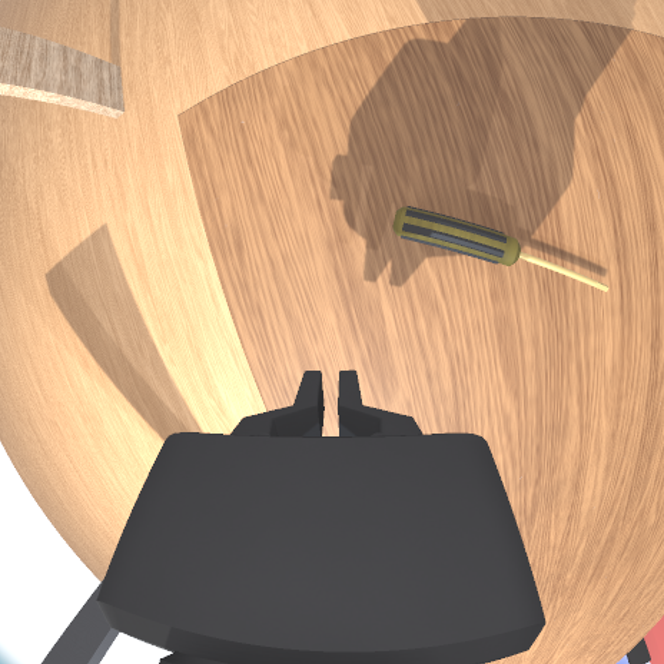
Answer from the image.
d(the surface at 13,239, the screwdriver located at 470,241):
245.3 centimetres
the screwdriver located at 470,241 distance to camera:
15.1 centimetres
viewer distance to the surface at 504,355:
17.9 centimetres
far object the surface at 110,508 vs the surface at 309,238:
The surface at 110,508
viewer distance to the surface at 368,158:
16.5 centimetres
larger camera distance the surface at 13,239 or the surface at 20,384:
The surface at 20,384
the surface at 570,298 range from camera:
16.0 centimetres
